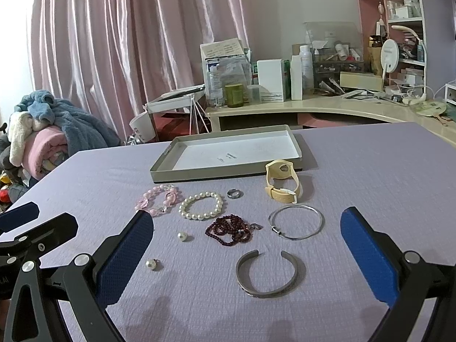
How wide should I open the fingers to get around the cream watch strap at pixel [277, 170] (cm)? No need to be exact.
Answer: about 6 cm
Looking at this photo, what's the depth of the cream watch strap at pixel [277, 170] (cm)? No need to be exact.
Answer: about 38 cm
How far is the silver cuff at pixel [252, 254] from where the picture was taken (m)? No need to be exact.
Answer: about 0.24 m
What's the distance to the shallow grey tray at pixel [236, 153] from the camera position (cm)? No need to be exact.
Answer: about 51 cm
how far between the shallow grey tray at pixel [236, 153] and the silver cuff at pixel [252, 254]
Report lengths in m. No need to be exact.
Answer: about 0.29 m
